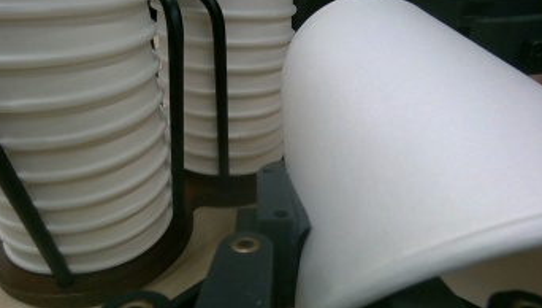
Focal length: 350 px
(1) Calculate the distance from the surface at [290, 288] to the surface at [213, 235]. (in inches)
Solution: 5 in
(2) what's the real distance the surface at [122, 215] to the cup at [430, 151]
(in inches)
Solution: 5 in
(3) how far the surface at [46, 251] from the surface at [273, 21]
(in inches)
Solution: 6 in
(4) Guess how far the surface at [255, 56] is from the lens. (in inches)
Solution: 8 in
(5) For this image, is the cup at [430, 151] less than 1.1 in away from the camera? Answer yes or no.
Solution: no
(6) Which is nearest the camera out of the surface at [273, 21] and the surface at [46, 251]?
Solution: the surface at [46, 251]
(7) Relative to the camera, is the surface at [213, 235] farther off than the surface at [122, 215]? Answer yes or no.
Solution: yes
(8) Depth estimate for the surface at [15, 177], please. (in inches)
Solution: 5 in
